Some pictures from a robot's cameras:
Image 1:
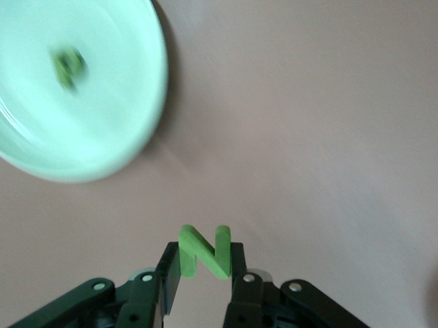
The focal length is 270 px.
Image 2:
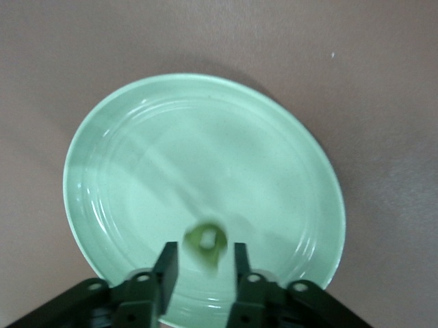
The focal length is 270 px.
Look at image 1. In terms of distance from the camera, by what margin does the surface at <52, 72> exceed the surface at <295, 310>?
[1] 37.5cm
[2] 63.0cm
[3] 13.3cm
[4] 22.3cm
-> 3
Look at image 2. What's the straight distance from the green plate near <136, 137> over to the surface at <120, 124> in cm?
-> 1.3cm
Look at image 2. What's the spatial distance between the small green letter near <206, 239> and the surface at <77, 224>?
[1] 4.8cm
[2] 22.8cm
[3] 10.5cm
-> 3
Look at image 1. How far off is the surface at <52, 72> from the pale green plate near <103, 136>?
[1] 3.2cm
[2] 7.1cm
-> 2
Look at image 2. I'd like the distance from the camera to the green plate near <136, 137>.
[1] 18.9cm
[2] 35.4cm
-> 1
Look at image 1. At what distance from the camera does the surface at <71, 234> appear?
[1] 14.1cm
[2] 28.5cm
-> 2
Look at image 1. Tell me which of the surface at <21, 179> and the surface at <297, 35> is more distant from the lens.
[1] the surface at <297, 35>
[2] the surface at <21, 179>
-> 2
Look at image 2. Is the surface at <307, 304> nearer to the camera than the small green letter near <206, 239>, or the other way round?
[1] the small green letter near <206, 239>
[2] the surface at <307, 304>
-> 2
